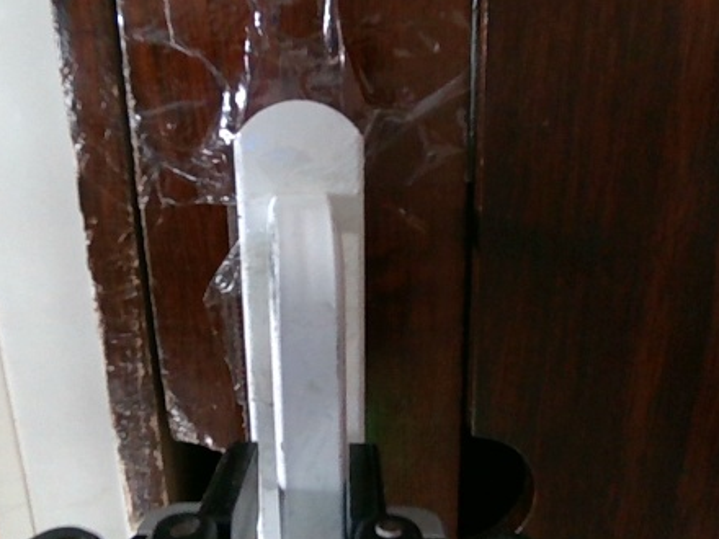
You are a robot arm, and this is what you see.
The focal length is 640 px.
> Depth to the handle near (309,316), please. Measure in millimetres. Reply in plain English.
From where the picture was taken, the handle near (309,316) is about 127 millimetres away.
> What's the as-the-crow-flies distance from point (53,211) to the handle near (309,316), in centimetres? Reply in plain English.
As the crow flies, point (53,211) to the handle near (309,316) is 7.6 centimetres.
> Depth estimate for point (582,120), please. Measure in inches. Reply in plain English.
The estimated depth of point (582,120) from the camera is 6.0 inches.
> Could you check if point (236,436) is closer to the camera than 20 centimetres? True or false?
true
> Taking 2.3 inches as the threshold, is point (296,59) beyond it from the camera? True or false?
true
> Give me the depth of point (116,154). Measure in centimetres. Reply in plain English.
The range from the camera to point (116,154) is 14.5 centimetres.
